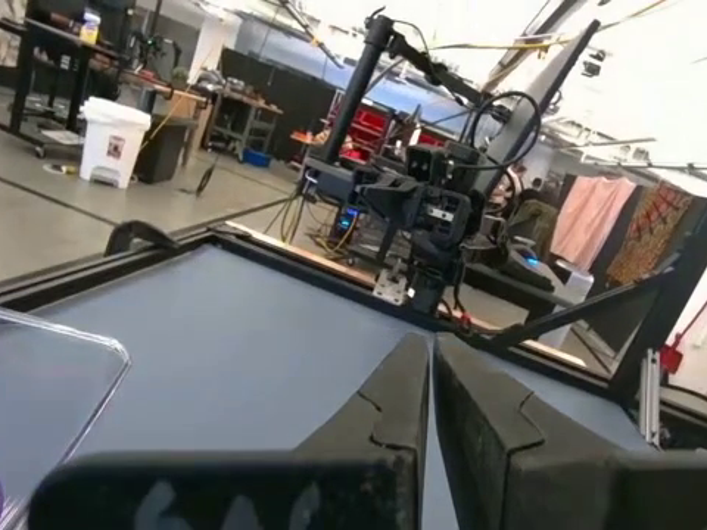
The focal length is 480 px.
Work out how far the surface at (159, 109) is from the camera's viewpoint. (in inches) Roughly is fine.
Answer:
183
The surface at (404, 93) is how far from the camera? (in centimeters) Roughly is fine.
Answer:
468
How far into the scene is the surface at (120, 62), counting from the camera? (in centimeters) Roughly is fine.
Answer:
418
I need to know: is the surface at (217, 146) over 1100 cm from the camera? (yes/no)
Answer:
No
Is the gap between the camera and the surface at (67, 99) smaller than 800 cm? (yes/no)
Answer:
Yes
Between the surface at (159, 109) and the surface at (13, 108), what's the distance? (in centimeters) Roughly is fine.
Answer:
111
